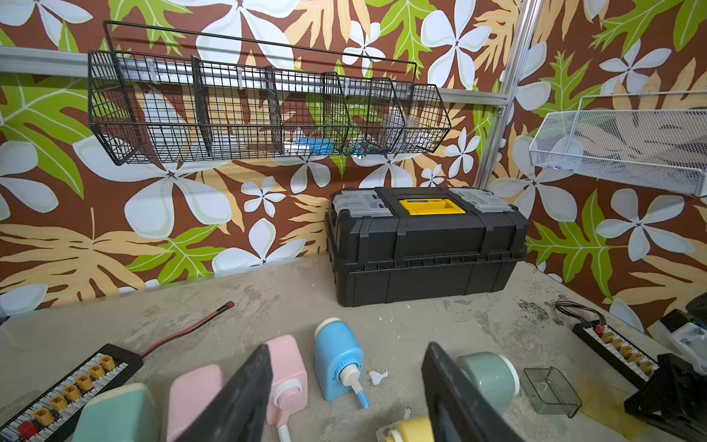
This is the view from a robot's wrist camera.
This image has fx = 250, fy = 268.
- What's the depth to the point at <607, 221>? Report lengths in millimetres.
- About 582 mm from the camera.
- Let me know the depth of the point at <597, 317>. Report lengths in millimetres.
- That's 518 mm.
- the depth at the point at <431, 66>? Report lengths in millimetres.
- 624 mm.
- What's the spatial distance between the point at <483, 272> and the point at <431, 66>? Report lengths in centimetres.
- Just about 48.3 cm.
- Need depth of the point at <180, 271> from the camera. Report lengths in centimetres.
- Roughly 56.7 cm.
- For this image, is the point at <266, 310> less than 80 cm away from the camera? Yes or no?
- Yes.
